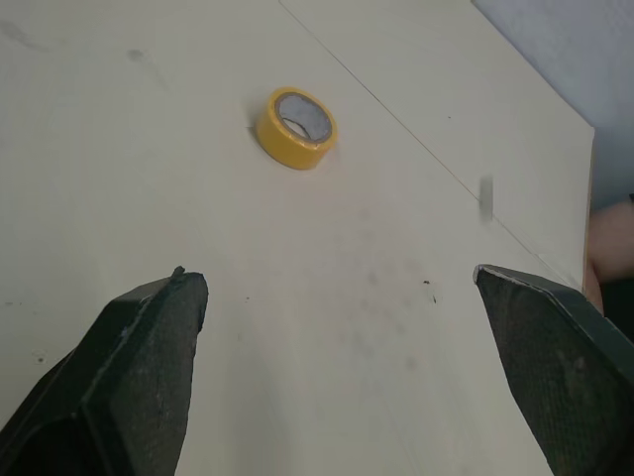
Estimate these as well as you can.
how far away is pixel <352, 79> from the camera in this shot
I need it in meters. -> 0.309 m, roughly.
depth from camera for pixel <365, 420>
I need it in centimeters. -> 17.4 cm from the camera.
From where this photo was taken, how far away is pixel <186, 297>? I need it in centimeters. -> It's roughly 8.6 cm from the lens.
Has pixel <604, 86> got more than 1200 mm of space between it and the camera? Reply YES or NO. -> NO.
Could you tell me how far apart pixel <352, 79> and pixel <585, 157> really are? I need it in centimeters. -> 39.0 cm
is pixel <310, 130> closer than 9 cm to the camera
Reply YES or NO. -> NO.
